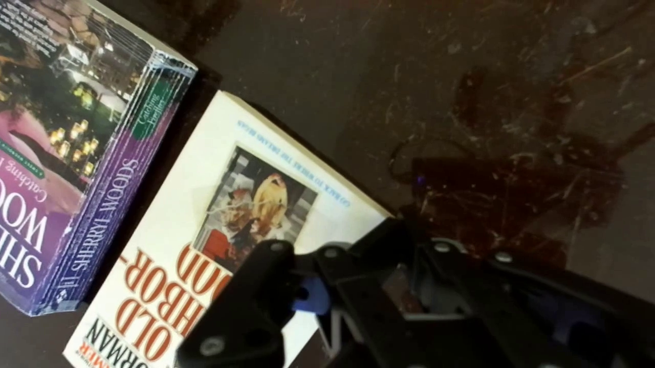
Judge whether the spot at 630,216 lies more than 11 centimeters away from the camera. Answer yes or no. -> yes
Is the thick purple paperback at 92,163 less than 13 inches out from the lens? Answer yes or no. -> yes
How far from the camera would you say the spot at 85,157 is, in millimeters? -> The camera is 196 millimeters from the spot at 85,157.
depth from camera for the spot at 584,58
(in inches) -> Looks like 6.1 inches.
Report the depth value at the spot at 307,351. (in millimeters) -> About 112 millimeters.
